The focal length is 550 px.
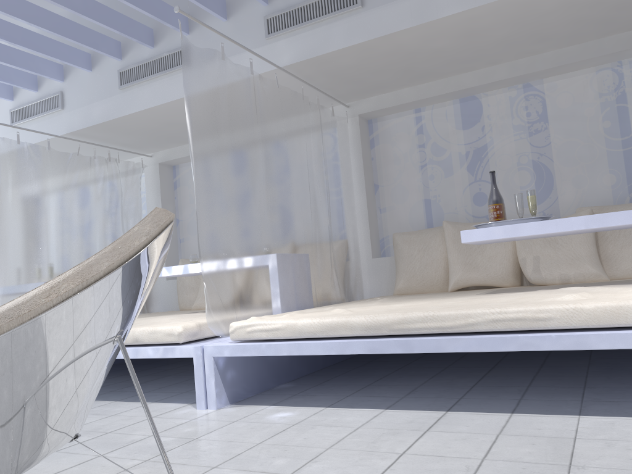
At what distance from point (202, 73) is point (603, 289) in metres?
2.15

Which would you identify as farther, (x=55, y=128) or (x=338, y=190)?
(x=55, y=128)

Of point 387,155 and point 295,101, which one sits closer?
point 295,101

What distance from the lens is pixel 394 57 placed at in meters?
3.67

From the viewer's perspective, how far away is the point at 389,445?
70.5 inches

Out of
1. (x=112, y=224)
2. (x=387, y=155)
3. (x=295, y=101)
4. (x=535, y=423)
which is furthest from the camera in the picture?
(x=112, y=224)

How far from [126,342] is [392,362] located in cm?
163

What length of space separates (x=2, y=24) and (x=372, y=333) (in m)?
3.52

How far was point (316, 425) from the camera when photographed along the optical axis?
83.4 inches

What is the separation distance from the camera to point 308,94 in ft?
13.9

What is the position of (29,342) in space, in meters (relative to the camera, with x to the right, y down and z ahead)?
(-0.51, 0.19, 0.97)

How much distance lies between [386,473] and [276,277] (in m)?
1.83

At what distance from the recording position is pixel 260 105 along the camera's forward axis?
10.9 feet

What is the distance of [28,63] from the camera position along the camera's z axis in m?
4.42

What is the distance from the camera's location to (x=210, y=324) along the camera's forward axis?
264 cm

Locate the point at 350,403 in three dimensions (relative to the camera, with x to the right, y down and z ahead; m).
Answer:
(0.15, 0.74, 2.44)

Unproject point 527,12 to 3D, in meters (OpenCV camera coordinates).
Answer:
(1.23, -1.31, 3.19)

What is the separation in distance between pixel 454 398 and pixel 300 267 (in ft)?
4.72

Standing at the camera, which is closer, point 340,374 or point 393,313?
point 393,313

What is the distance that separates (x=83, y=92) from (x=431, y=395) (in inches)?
149

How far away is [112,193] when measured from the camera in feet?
16.5

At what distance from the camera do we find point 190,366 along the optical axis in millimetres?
4185

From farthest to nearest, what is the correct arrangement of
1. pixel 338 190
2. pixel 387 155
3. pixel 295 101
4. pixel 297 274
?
pixel 387 155
pixel 338 190
pixel 295 101
pixel 297 274
